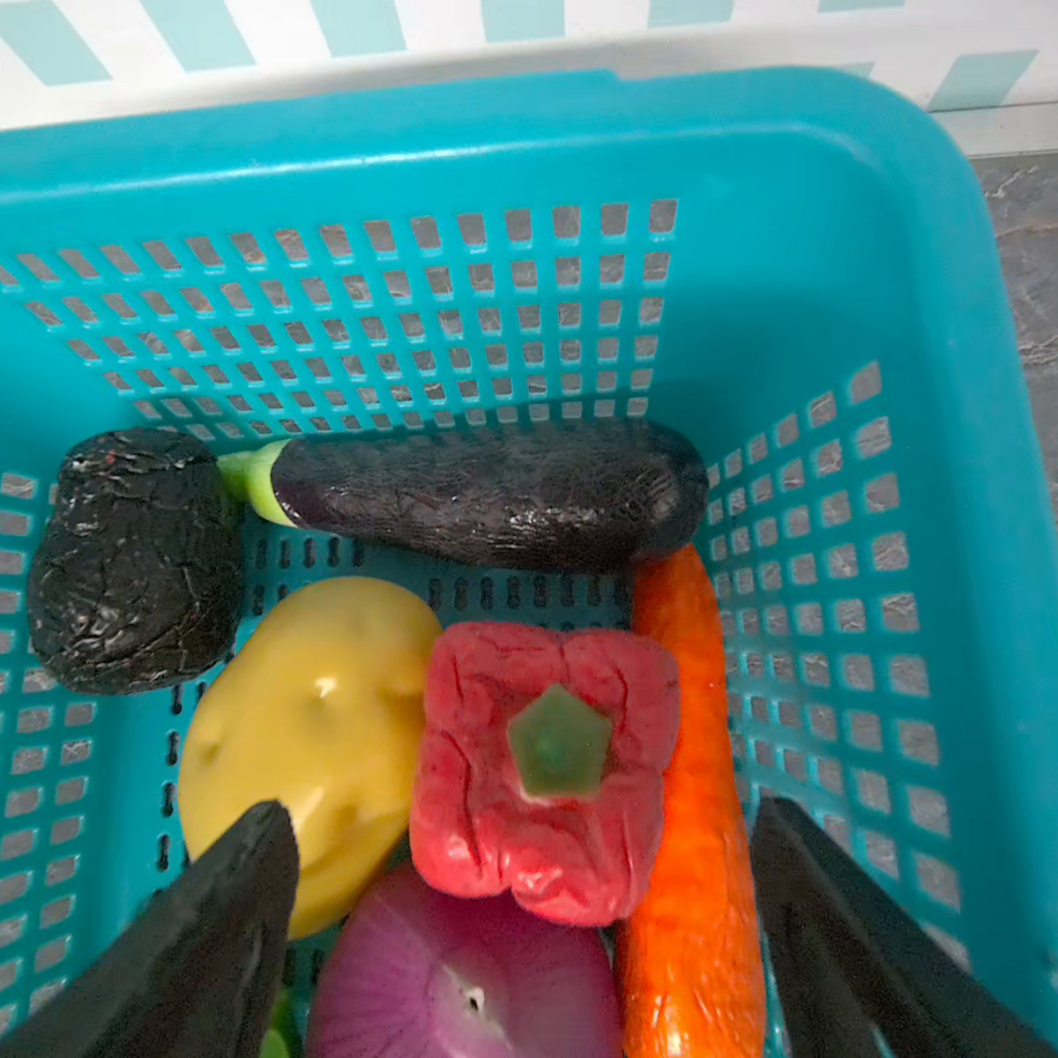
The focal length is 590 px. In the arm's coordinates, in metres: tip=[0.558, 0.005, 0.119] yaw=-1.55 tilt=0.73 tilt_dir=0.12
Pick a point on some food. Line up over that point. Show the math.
Food: at (551, 714)
Spot straight below the gripper: (529, 801)
Error right in the picture: about 0.005 m
Error up in the picture: about 0.017 m
Picture right, in the arm's axes = (cos(yaw), sin(yaw)) = (cos(-1.55), sin(-1.55)) = (0.021, -1.000)
Picture up, in the arm's axes = (-sin(yaw), cos(yaw)) = (1.000, 0.021)
Move = error right * picture right + error up * picture up = 0.005 * (0.021, -1.000) + 0.017 * (1.000, 0.021) = (0.017, -0.005) m
Target = tip + move = (0.558, 0.005) + (0.017, -0.005) = (0.575, 0.000) m
Distance to move = sqrt(0.017^2 + (-0.005)^2) = 0.018 m
Lined up to begin with (within 0.02 m)? 0.018 < 0.02, so yes
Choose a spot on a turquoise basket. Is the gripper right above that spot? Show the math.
Turquoise basket: at (710, 255)
Spot straight below the gripper: (529, 801)
Error right in the picture: about 0.044 m
Error up in the picture: about 0.111 m
Picture right, in the arm's axes = (cos(yaw), sin(yaw)) = (cos(-1.55), sin(-1.55)) = (0.021, -1.000)
Picture up, in the arm's axes = (-sin(yaw), cos(yaw)) = (1.000, 0.021)
Move = error right * picture right + error up * picture up = 0.044 * (0.021, -1.000) + 0.111 * (1.000, 0.021) = (0.112, -0.042) m
Target = tip + move = (0.558, 0.005) + (0.112, -0.042) = (0.670, -0.037) m
Distance to move = sqrt(0.112^2 + (-0.042)^2) = 0.120 m
Lined up (within 0.02 m)? 0.120 >= 0.02, so no
